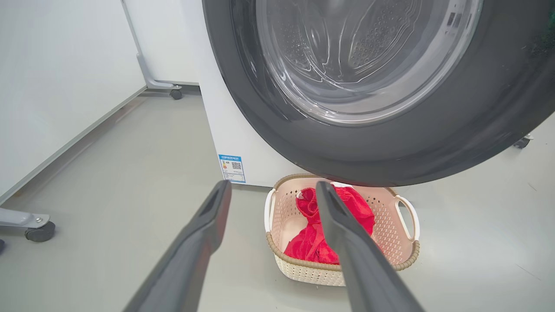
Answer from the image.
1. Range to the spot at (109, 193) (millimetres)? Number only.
652
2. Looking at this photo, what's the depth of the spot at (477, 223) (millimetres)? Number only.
549
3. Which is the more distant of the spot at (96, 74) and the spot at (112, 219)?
spot at (96, 74)
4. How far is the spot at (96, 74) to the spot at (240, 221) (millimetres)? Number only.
770
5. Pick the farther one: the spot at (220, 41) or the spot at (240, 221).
spot at (240, 221)
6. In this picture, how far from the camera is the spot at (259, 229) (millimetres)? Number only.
546
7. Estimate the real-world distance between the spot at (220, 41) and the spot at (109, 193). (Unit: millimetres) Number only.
609
